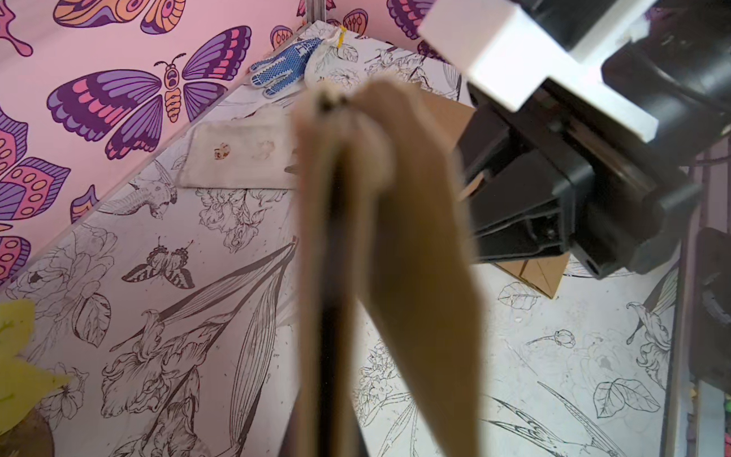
[INFO] which nearer the spot at pixel (x=78, y=356) or the spot at pixel (x=8, y=329): the spot at pixel (x=8, y=329)
[INFO] the spot at pixel (x=616, y=158) vs the spot at pixel (x=264, y=349) nearer: the spot at pixel (x=616, y=158)
[INFO] real distance the spot at pixel (x=616, y=158) to the spot at pixel (x=257, y=416): 0.38 metres
[INFO] the spot at pixel (x=585, y=159) ↔ the spot at pixel (x=8, y=329) distance: 0.33 metres
[INFO] the spot at pixel (x=585, y=159) camera depth: 0.17 metres
[INFO] farther item, the spot at pixel (x=710, y=41) vs the spot at pixel (x=257, y=416): the spot at pixel (x=257, y=416)
